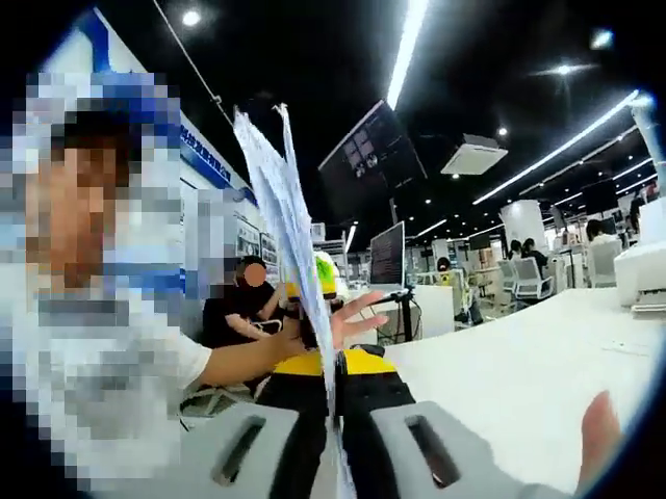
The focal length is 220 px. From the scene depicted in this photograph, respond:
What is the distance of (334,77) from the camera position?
1.725m

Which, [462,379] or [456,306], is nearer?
[462,379]

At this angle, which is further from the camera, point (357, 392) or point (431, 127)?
point (431, 127)

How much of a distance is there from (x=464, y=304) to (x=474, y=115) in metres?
2.545

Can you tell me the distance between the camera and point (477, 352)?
15.16 inches

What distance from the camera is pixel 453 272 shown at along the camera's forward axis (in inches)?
91.50

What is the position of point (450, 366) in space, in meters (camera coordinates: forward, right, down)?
(0.364, 0.240, 0.236)

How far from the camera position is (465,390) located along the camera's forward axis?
257mm

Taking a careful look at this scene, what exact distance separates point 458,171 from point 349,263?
3.169 m

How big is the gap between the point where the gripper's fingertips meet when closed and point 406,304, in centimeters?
77.9

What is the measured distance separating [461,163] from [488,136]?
27.81 inches

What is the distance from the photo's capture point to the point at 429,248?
4.996 meters

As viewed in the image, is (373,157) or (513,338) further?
(373,157)

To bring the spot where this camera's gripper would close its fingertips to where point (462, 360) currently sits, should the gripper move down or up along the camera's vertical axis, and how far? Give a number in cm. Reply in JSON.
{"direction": "down", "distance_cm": 17.8}

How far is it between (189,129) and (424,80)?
250.5cm

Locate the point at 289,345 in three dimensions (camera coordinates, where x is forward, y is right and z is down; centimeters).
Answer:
(29.3, -6.4, 13.5)

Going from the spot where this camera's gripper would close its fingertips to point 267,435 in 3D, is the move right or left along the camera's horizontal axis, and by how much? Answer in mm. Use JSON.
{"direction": "left", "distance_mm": 30}

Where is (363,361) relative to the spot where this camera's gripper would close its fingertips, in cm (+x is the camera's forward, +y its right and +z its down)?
(-3.6, 0.2, -0.5)

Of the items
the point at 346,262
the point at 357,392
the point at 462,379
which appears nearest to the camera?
the point at 357,392

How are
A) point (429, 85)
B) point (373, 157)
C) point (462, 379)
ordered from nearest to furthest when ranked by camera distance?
point (462, 379) < point (373, 157) < point (429, 85)

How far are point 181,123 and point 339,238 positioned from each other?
4243 millimetres

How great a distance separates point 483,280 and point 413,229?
6.996 ft

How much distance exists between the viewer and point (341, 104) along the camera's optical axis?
6.992 feet

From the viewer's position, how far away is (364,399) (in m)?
0.063

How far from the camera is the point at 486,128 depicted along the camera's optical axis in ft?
7.473

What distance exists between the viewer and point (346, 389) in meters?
0.070

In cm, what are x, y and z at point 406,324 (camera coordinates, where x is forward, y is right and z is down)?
(87.5, 31.1, 31.2)
